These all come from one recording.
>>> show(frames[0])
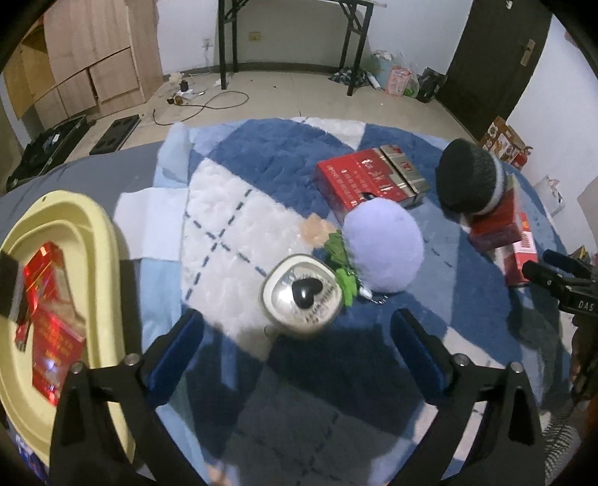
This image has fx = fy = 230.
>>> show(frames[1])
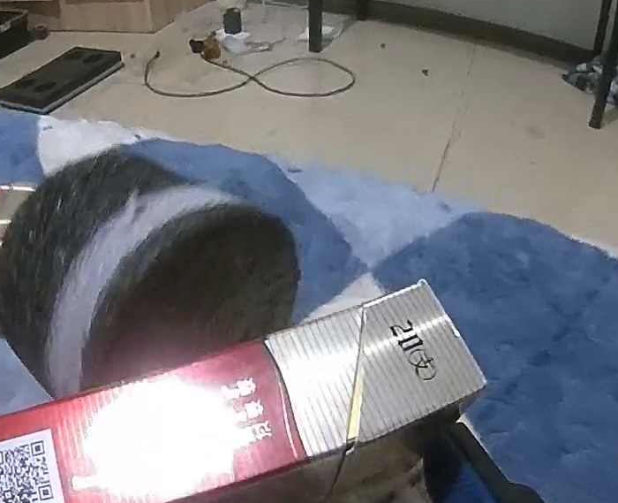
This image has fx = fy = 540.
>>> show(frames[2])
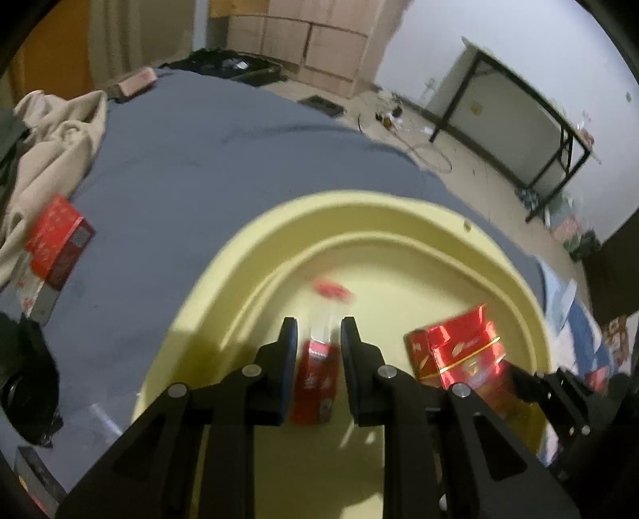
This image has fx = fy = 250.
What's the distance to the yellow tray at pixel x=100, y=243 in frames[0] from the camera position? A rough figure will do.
Approximately 11 centimetres.
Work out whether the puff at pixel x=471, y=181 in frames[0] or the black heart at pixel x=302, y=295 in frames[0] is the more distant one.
The puff, I'd say.
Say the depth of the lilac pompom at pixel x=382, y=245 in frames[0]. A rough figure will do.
That's 12 centimetres.
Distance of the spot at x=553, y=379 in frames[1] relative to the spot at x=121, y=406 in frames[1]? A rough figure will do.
That's roughly 14 centimetres.
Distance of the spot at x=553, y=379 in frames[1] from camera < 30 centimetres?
Yes
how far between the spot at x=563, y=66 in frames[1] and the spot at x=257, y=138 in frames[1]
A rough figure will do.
About 107 centimetres apart.
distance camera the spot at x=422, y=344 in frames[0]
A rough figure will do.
I'd say 8 centimetres.
